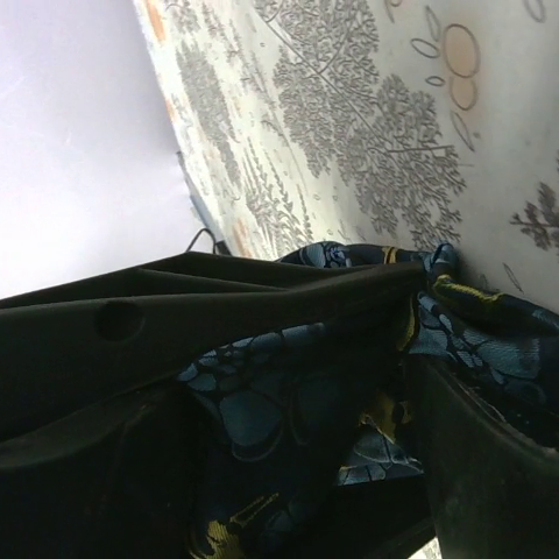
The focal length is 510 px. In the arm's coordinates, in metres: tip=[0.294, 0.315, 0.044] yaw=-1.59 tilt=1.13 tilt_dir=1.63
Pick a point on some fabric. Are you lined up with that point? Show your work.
Fabric: at (297, 387)
Spot straight below the gripper: (418, 302)
Offset right in the image ≈ 0.021 m, ignoring height (the point only appears left of the landing spot because of the viewpoint)
Offset up in the image ≈ 0.024 m, ignoring height (the point only appears below the landing spot because of the viewpoint)
Image right, in the arm's axes = (cos(yaw), sin(yaw)) = (cos(-1.59), sin(-1.59)) = (-0.019, -1.000)
Image up, in the arm's axes = (-sin(yaw), cos(yaw)) = (1.000, -0.019)
Move = offset right · image right + offset up · image up = 0.021 · (-0.019, -1.000) + 0.024 · (1.000, -0.019) = (0.024, -0.021) m
Target = tip + move = (0.294, 0.315) + (0.024, -0.021) = (0.318, 0.294) m
Length of the move = √(0.024² + (-0.021)²) = 0.032 m
Lined up (within 0.02 m)? 0.032 ≥ 0.02, so no
